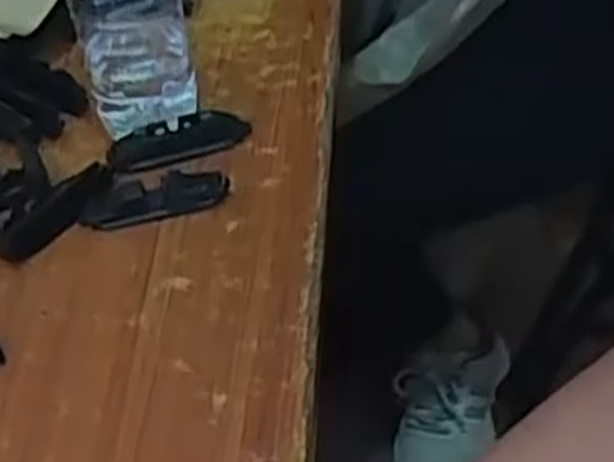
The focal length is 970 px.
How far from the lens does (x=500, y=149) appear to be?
0.80 m

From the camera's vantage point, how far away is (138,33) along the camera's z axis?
1.842 feet

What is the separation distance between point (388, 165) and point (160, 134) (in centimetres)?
28.8

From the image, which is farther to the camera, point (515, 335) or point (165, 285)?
point (515, 335)

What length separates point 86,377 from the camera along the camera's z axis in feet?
1.51

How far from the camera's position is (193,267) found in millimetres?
504

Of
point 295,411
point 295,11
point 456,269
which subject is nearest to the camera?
point 295,411

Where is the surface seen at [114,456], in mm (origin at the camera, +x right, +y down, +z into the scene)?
(-86, 101, 424)

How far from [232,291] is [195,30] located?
241mm

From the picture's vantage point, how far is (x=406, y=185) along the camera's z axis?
81.7 cm

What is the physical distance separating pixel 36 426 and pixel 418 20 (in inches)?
19.10

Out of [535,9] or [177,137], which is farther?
[535,9]

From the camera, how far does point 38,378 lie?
18.02 inches

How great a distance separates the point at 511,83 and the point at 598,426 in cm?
45.3

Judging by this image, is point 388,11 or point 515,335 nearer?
point 388,11

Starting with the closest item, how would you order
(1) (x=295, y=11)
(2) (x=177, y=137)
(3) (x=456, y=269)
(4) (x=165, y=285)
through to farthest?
1. (4) (x=165, y=285)
2. (2) (x=177, y=137)
3. (1) (x=295, y=11)
4. (3) (x=456, y=269)

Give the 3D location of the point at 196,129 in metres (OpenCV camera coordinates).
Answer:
(-0.064, -0.058, 0.563)

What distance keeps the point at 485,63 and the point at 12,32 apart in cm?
33.9

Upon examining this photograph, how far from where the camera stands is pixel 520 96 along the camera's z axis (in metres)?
0.76

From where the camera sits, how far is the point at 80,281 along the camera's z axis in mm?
507

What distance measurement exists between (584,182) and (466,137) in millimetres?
107

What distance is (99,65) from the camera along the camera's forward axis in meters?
0.57

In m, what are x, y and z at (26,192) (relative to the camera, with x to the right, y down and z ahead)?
(-0.158, -0.022, 0.537)
